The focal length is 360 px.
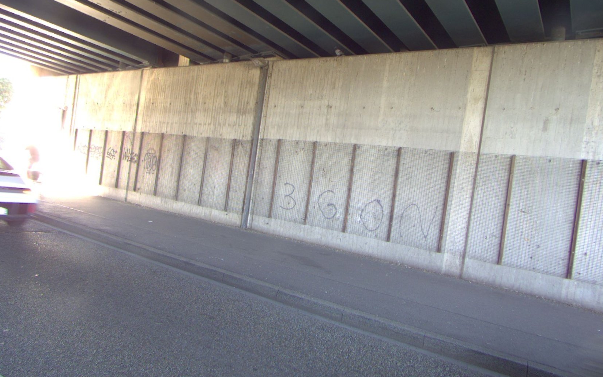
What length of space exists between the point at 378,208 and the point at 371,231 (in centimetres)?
52

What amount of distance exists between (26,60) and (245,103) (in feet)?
41.7

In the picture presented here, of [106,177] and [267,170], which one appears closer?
[267,170]

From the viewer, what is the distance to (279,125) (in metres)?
9.58

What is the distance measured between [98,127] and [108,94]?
130cm

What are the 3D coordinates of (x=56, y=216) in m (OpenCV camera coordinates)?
(-5.86, 0.63, 8.46)

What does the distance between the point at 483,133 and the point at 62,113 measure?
15817 mm

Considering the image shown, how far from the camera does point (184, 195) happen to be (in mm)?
11191

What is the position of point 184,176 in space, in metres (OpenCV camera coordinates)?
(-3.69, -0.38, 11.25)

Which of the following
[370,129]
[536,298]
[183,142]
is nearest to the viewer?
[536,298]

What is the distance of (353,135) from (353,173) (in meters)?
0.88

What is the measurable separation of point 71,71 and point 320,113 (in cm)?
1384

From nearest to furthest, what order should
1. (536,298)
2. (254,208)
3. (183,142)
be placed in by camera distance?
(536,298) → (254,208) → (183,142)

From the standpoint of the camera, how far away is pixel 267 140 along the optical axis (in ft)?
31.9

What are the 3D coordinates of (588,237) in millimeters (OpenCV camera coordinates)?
(4914, 799, 6289)

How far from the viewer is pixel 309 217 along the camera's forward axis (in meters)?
8.93

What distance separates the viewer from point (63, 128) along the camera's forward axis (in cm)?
1504

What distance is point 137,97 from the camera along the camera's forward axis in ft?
41.6

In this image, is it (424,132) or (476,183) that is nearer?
(476,183)

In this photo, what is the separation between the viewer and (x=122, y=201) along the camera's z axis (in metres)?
12.7

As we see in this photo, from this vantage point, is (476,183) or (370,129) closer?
(476,183)

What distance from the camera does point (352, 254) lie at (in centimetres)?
823

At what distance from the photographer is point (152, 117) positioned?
479 inches
